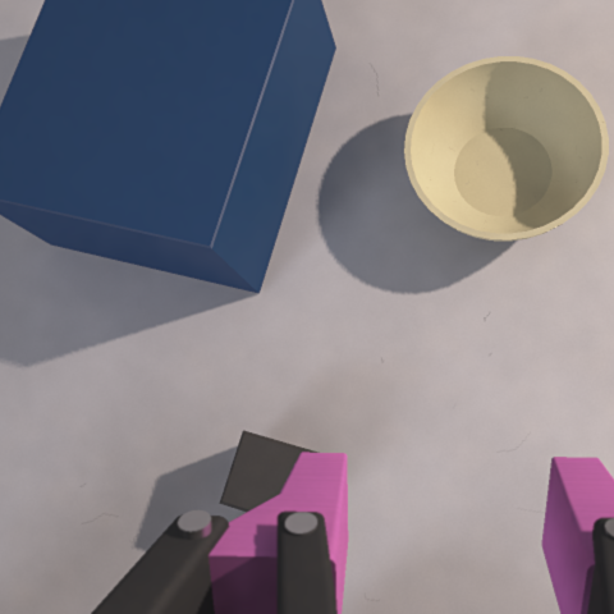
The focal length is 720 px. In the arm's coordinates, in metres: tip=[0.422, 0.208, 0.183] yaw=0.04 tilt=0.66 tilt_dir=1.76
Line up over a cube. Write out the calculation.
Cube: pixel (259, 471)
Where the gripper would land if lowered vertically: (465, 499)
Error right in the picture ≈ -0.089 m
Error up in the picture ≈ 0.010 m
Picture right, in the arm's axes = (cos(yaw), sin(yaw)) = (cos(0.04), sin(0.04)) = (0.999, 0.040)
Picture up, in the arm's axes = (-sin(yaw), cos(yaw)) = (-0.040, 0.999)
Move = error right × picture right + error up × picture up = -0.089 × (0.999, 0.040) + 0.010 × (-0.040, 0.999) = (-0.089, 0.006) m
Target = tip + move = (0.422, 0.208) + (-0.089, 0.006) = (0.333, 0.214) m
Distance to move = √((-0.089)² + 0.006²) = 0.089 m
Lined up before moving (within 0.02 m)? 0.089 ≥ 0.02, so no
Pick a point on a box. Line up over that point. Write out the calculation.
Box: pixel (159, 131)
Where the gripper would land if lowered vertically: (465, 499)
Error right in the picture ≈ -0.133 m
Error up in the picture ≈ 0.154 m
Picture right, in the arm's axes = (cos(yaw), sin(yaw)) = (cos(0.04), sin(0.04)) = (0.999, 0.040)
Picture up, in the arm's axes = (-sin(yaw), cos(yaw)) = (-0.040, 0.999)
Move = error right × picture right + error up × picture up = -0.133 × (0.999, 0.040) + 0.154 × (-0.040, 0.999) = (-0.139, 0.149) m
Target = tip + move = (0.422, 0.208) + (-0.139, 0.149) = (0.283, 0.357) m
Distance to move = √((-0.139)² + 0.149²) = 0.204 m
Lined up before moving (within 0.02 m)? 0.204 ≥ 0.02, so no
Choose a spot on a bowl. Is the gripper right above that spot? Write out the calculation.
Bowl: pixel (507, 147)
Where the gripper would land if lowered vertically: (465, 499)
Error right in the picture ≈ 0.023 m
Error up in the picture ≈ 0.174 m
Picture right, in the arm's axes = (cos(yaw), sin(yaw)) = (cos(0.04), sin(0.04)) = (0.999, 0.040)
Picture up, in the arm's axes = (-sin(yaw), cos(yaw)) = (-0.040, 0.999)
Move = error right × picture right + error up × picture up = 0.023 × (0.999, 0.040) + 0.174 × (-0.040, 0.999) = (0.016, 0.175) m
Target = tip + move = (0.422, 0.208) + (0.016, 0.175) = (0.438, 0.383) m
Distance to move = √(0.016² + 0.175²) = 0.176 m
Lined up (within 0.02 m)? 0.176 ≥ 0.02, so no
